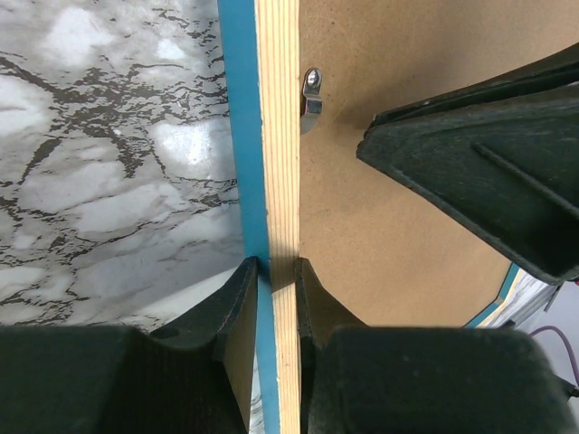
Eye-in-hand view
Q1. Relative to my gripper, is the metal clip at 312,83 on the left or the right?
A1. right

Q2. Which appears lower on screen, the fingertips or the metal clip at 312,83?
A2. the fingertips

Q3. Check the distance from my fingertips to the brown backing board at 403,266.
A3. about 5 inches

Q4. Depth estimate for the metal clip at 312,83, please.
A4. about 5 inches

